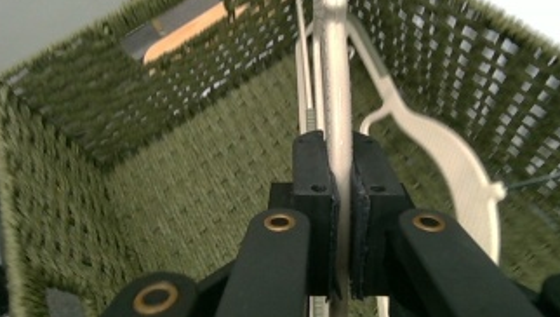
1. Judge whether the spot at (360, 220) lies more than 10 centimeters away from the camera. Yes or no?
No
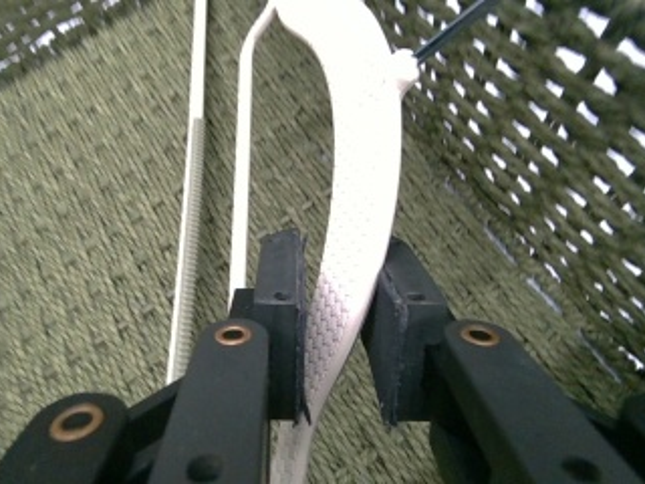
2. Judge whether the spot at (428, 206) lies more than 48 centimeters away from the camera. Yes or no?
No
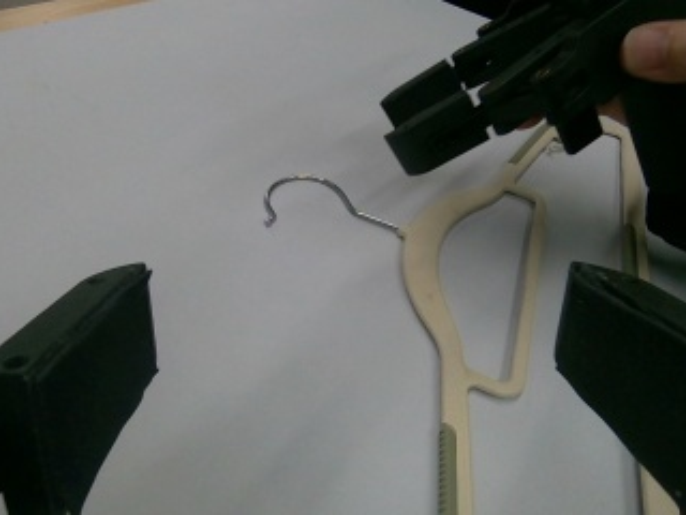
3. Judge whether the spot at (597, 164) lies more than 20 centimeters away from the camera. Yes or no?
Yes
